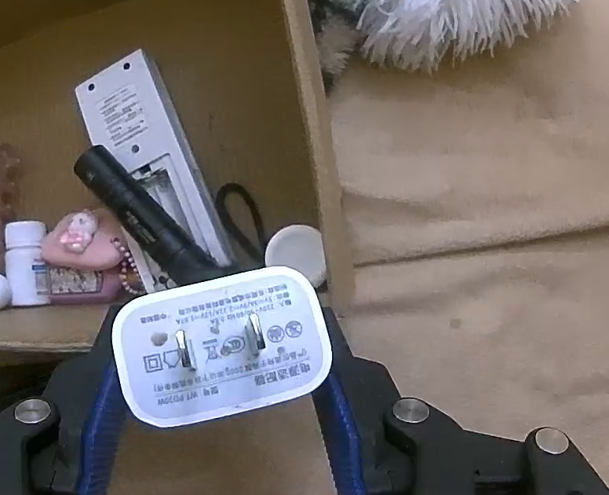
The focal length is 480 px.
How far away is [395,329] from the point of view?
21.1 cm

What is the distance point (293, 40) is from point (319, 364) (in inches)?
3.60

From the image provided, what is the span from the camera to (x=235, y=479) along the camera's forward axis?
0.200m

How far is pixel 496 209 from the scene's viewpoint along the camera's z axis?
0.218 m

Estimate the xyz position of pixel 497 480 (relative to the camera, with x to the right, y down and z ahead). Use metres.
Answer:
(0.034, 0.040, 0.071)

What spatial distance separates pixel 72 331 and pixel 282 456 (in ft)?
0.347

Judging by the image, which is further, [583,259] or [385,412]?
[583,259]

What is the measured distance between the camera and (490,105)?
0.233 m

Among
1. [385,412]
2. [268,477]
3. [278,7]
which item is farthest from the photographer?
[278,7]

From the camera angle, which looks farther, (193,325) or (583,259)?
(583,259)

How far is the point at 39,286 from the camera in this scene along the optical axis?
0.233m

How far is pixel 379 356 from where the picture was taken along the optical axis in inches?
8.22

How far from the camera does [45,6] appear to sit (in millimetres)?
225

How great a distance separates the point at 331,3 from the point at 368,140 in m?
0.074

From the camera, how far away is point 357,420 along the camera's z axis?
0.082 metres

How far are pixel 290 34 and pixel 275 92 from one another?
10.2cm

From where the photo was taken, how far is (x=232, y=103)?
0.235 m

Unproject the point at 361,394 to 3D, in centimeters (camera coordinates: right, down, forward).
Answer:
(1.1, 2.8, 8.9)

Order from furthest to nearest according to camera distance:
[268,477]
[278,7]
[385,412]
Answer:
[278,7]
[268,477]
[385,412]

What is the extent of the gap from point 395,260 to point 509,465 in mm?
149

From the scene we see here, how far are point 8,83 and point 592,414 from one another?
37.5 centimetres

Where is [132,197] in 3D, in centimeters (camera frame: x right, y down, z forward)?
(-7.7, -2.2, 20.6)
